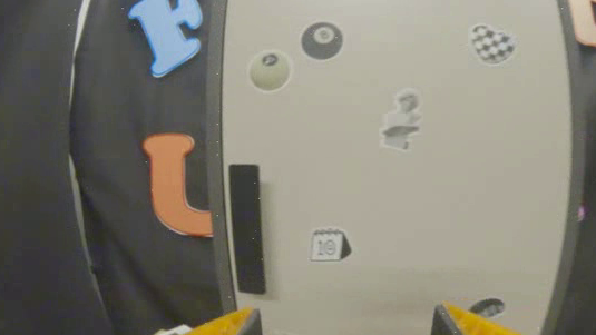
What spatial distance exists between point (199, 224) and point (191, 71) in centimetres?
50.0

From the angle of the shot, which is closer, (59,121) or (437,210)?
(437,210)

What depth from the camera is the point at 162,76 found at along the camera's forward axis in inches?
39.62

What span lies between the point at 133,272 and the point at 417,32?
1.102 metres

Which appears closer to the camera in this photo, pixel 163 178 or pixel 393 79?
pixel 393 79

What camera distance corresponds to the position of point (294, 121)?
43.1 cm

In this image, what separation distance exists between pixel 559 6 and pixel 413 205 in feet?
1.231

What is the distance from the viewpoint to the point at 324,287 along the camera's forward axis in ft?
1.426

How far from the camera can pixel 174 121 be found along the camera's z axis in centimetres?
98.7

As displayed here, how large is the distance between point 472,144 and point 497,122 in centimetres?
4.3

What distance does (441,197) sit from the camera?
0.394 m

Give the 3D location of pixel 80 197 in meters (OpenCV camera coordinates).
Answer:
(-0.749, 0.114, 1.060)

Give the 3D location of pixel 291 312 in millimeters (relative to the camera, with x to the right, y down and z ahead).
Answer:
(-13, 223, 448)

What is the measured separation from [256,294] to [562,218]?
418 millimetres

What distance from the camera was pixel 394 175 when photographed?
0.406 meters

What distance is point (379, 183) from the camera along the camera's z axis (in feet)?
1.349

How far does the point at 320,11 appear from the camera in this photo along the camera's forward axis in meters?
0.415

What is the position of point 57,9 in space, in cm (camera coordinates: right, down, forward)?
(-85.9, -62.2, 90.4)

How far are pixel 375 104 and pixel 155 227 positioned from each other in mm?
842

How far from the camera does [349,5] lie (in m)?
0.406
